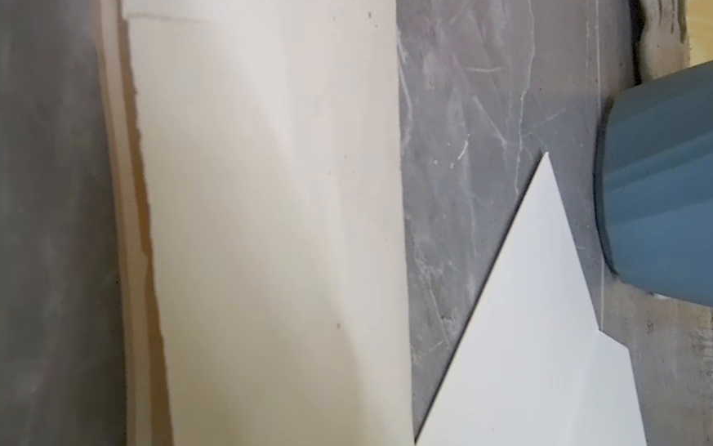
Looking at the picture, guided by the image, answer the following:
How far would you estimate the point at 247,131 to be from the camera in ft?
0.391

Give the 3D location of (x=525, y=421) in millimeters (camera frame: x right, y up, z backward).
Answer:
(66, -75, -239)

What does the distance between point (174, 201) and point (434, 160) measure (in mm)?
103

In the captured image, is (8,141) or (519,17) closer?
(8,141)

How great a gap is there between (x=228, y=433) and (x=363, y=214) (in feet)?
0.213

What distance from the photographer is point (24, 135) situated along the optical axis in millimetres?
82

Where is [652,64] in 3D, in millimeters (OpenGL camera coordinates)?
(185, 95, -389)

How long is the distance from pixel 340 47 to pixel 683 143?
207mm

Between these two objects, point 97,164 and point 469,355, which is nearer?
point 97,164

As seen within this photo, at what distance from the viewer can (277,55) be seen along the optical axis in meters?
0.127

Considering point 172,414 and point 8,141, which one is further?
point 172,414

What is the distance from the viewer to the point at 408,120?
0.572 feet

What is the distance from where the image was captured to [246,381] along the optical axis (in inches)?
4.69

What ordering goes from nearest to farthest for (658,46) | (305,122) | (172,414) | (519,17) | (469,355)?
(172,414) → (305,122) → (469,355) → (519,17) → (658,46)

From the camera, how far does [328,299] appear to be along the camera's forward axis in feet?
0.463

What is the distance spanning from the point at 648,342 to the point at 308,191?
0.347 meters

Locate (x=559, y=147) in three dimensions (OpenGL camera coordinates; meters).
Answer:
(0.092, 0.033, -0.280)

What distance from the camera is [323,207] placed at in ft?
0.459

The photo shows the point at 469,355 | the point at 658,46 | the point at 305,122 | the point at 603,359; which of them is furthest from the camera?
the point at 658,46

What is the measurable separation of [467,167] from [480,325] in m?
0.053

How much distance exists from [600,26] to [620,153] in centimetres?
7.4

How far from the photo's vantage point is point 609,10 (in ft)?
1.136

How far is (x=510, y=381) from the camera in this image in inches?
9.02
